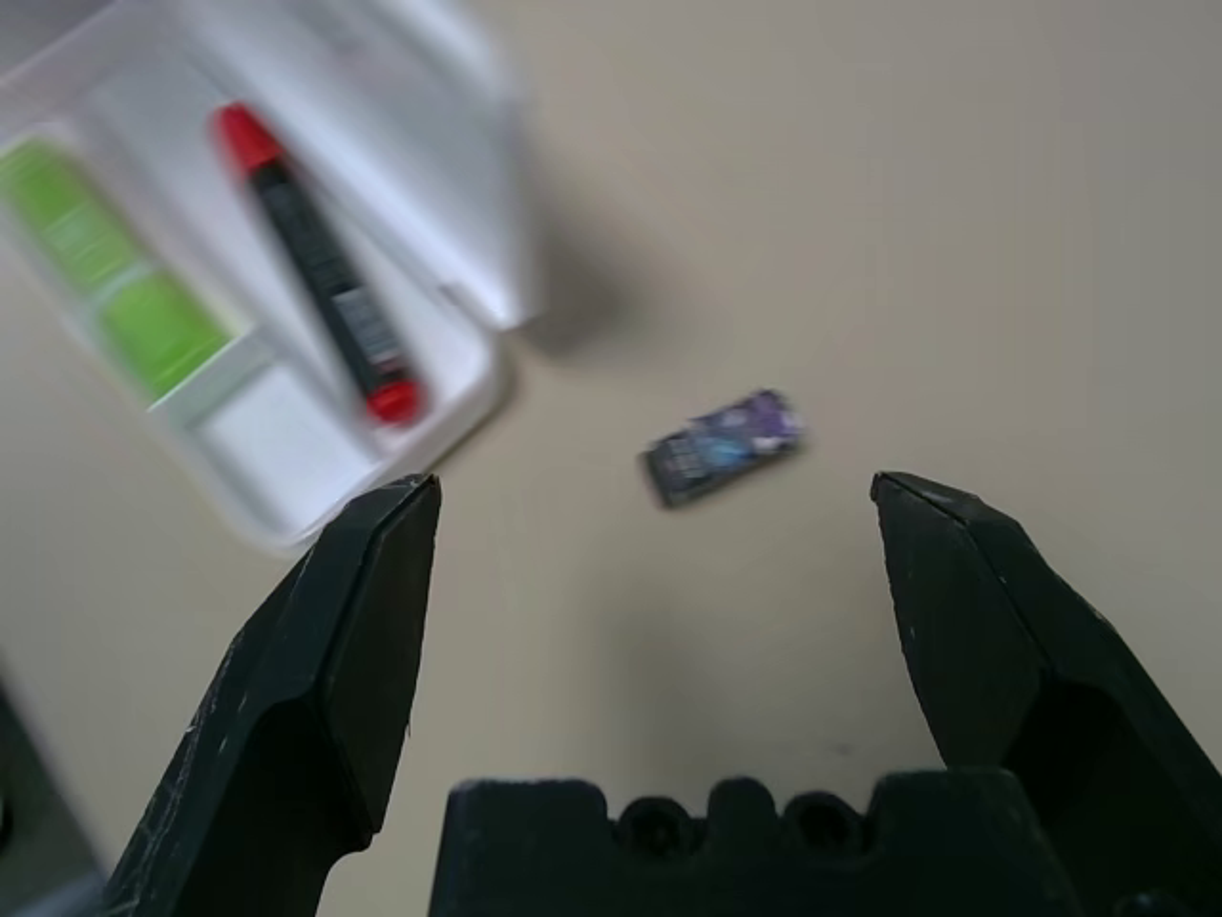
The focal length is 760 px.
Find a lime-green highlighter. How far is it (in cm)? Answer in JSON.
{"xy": [149, 323], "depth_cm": 22.3}
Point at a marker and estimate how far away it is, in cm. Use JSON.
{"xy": [363, 335], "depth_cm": 21.6}
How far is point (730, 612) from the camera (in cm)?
20.0
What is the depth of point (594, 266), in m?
0.24
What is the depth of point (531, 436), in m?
0.22
